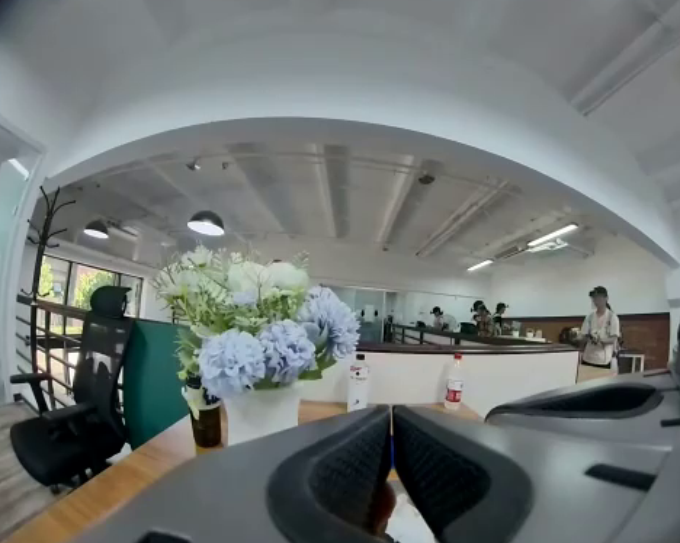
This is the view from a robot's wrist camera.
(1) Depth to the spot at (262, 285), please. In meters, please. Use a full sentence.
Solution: The distance from the camera to the spot at (262, 285) is 0.174 m.
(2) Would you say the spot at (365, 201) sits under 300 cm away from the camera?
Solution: No.
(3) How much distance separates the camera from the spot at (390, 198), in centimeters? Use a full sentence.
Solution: In this image, the depth of the spot at (390, 198) is roughly 401.3 cm.
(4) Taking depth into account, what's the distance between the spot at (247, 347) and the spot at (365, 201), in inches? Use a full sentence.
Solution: Measured point to point, the spot at (247, 347) and the spot at (365, 201) are 173.1 in apart.
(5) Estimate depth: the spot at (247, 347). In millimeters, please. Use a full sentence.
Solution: Relative to the camera, the spot at (247, 347) sits at a depth of 126 mm.
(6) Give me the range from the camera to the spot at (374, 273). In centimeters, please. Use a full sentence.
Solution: Seen from the camera, the spot at (374, 273) lies at a depth of 539.8 cm.
